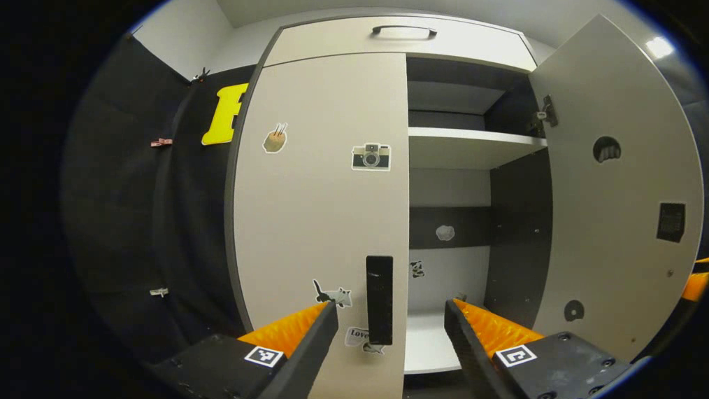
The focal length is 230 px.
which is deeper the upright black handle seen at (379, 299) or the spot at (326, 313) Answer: The upright black handle seen at (379, 299)
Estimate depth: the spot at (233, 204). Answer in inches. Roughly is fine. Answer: ~12 in
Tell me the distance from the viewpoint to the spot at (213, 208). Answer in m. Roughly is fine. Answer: ~0.73 m
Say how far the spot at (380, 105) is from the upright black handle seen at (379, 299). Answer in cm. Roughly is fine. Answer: ~28 cm
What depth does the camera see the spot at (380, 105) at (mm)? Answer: ~285 mm
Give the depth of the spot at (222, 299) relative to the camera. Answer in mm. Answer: ~716 mm
